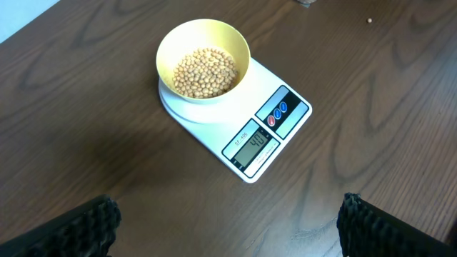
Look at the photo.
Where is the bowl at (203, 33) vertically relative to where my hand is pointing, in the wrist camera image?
Up 5.0 centimetres
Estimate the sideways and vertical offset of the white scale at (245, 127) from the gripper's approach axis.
Right 2.2 centimetres / down 7.1 centimetres
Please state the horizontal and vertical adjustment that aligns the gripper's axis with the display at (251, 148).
Right 3.0 centimetres / down 9.5 centimetres
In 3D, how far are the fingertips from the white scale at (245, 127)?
23.8 centimetres
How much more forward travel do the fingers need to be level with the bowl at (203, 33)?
28.1 centimetres
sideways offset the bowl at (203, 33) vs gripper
Left 3.7 centimetres
